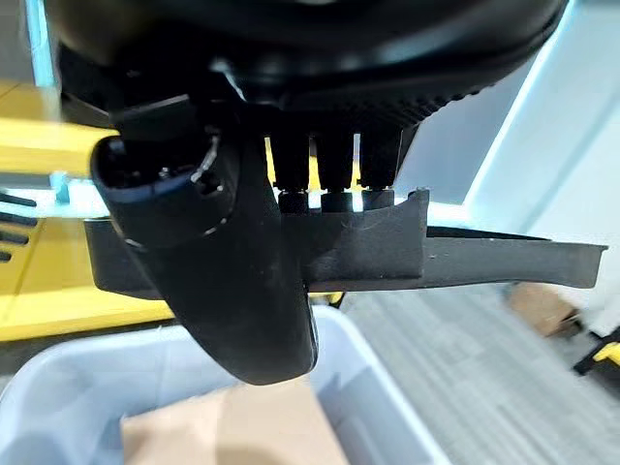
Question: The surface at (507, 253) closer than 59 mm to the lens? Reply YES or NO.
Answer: NO

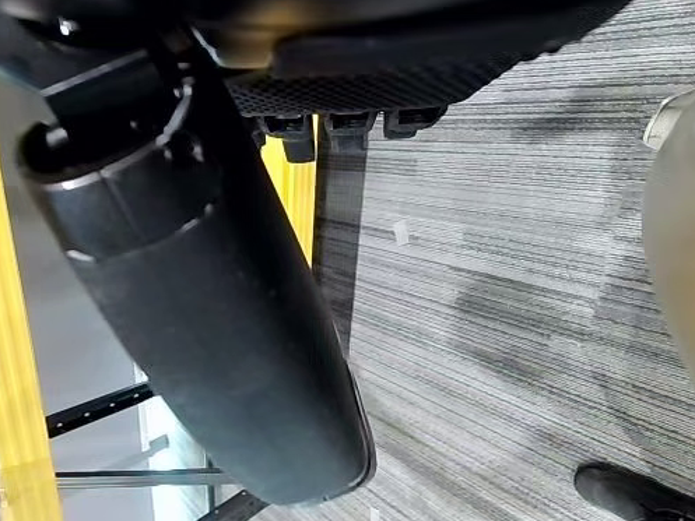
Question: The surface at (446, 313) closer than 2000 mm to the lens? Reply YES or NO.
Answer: YES

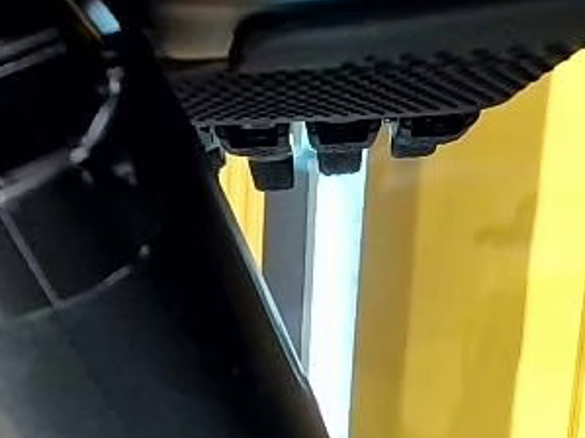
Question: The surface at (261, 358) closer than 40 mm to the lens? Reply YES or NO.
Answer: NO

